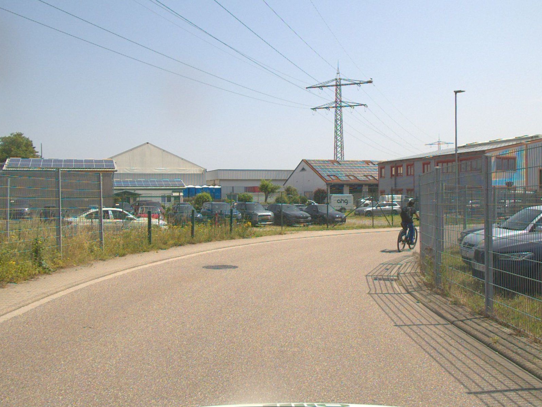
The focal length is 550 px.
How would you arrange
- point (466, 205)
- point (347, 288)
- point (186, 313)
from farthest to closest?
point (347, 288), point (466, 205), point (186, 313)

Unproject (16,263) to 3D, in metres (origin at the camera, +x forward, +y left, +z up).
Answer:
(10.22, 4.73, -1.06)

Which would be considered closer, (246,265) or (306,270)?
(306,270)

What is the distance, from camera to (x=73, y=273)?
11239 millimetres

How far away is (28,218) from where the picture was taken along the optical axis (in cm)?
1096

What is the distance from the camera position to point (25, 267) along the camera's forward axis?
10.6 metres

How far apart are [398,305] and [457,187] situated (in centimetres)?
206

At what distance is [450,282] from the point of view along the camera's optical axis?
29.8 ft

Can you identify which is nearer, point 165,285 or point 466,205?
point 466,205

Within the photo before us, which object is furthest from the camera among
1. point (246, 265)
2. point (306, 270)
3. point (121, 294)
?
point (246, 265)

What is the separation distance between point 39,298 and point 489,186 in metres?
6.77

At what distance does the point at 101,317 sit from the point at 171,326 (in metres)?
1.11

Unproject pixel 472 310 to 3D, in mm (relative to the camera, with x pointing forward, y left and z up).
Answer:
(7754, -2864, -1442)

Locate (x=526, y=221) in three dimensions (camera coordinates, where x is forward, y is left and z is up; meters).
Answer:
(6.34, -2.97, -0.20)

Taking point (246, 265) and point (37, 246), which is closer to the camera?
point (37, 246)

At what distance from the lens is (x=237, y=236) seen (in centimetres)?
2101

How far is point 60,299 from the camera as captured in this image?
336 inches

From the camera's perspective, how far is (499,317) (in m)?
7.10

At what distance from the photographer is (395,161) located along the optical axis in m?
78.1

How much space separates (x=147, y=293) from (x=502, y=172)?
226 inches

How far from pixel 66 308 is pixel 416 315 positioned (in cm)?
499

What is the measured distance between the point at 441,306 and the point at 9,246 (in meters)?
8.05

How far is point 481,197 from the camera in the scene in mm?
7643
